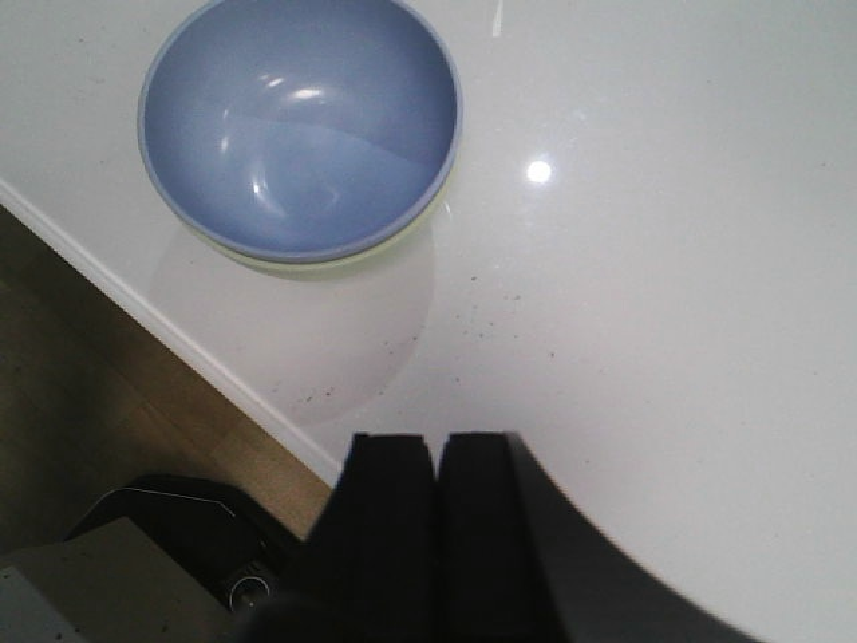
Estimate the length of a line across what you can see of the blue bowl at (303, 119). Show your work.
Real size ≈ 13.3 cm
Opposite edges: (139, 131), (454, 131)
Size in pixels = 454 - 139 = 315 px
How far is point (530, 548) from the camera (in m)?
0.081
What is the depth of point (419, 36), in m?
0.298
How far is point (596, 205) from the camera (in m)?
0.345
